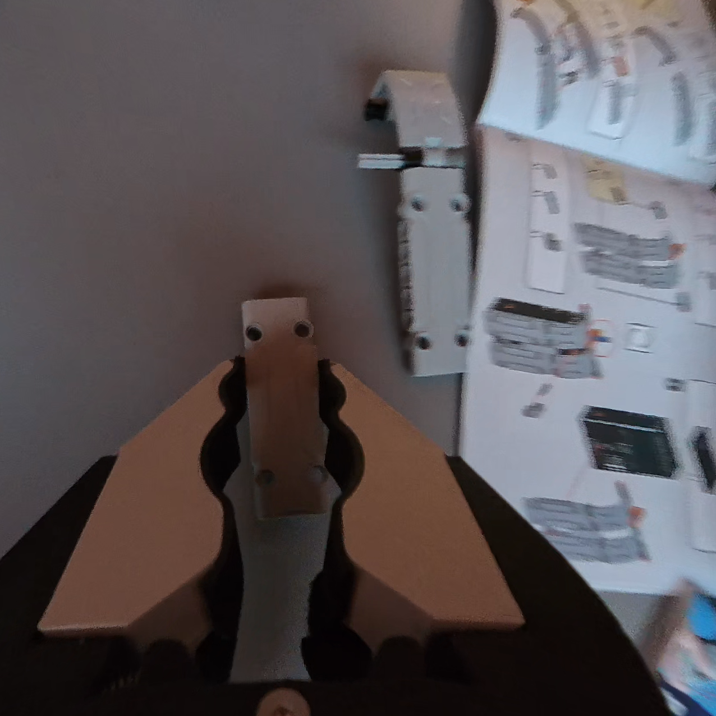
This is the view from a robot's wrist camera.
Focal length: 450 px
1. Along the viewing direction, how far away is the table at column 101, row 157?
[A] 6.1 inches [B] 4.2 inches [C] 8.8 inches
[A]
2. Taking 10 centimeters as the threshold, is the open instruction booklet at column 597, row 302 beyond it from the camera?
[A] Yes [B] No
[A]
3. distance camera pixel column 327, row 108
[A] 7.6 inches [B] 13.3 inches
[A]
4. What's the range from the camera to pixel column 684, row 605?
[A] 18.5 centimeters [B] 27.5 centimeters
[A]
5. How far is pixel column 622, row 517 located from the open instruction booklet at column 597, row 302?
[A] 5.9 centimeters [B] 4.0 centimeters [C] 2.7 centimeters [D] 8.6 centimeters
[D]
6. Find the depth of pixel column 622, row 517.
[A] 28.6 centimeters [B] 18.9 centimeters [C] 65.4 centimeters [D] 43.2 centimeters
[B]
